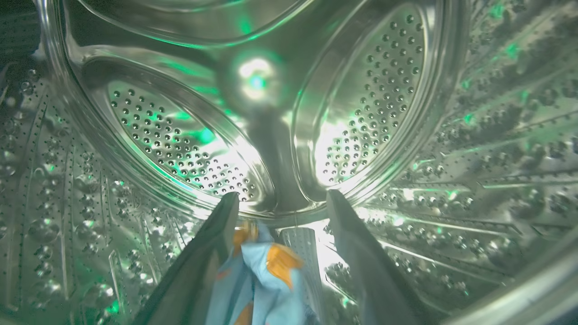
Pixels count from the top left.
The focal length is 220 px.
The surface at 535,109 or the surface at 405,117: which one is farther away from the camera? the surface at 405,117
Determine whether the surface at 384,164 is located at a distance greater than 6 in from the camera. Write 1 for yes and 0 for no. 1
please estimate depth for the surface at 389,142 13.0 in
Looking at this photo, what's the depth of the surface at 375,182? 14.0 in
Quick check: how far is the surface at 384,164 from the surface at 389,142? 1.5 in
